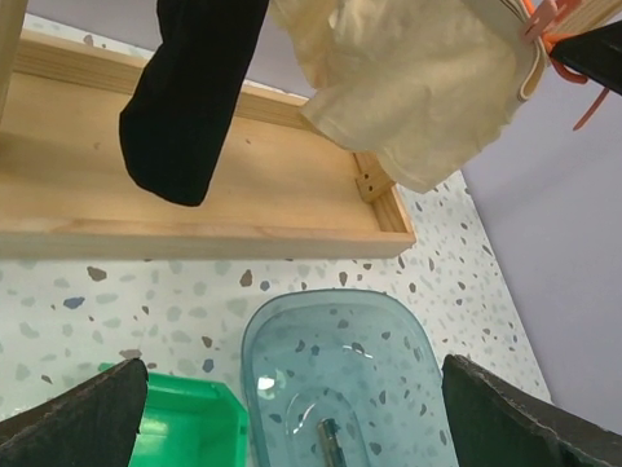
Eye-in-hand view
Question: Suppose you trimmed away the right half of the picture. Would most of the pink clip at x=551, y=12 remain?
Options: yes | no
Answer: no

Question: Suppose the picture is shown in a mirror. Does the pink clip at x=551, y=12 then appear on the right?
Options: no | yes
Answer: no

